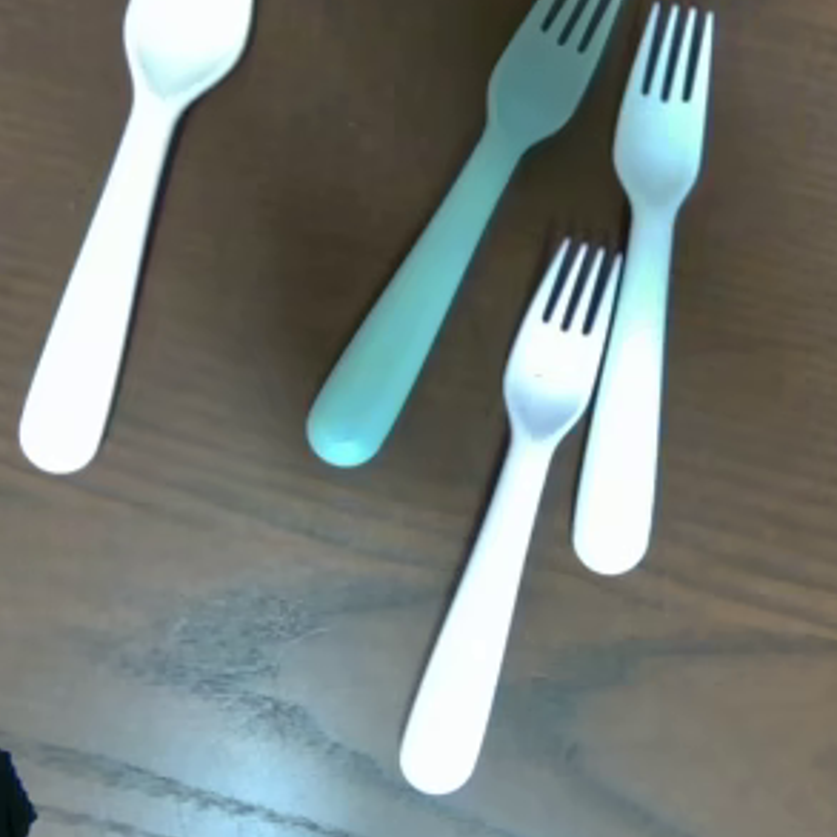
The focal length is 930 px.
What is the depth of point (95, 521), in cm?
26.2
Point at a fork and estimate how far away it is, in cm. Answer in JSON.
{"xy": [549, 372], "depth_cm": 26.6}
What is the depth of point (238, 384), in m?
0.26
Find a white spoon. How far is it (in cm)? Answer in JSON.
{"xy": [189, 15], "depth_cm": 25.7}
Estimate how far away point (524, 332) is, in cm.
26.7
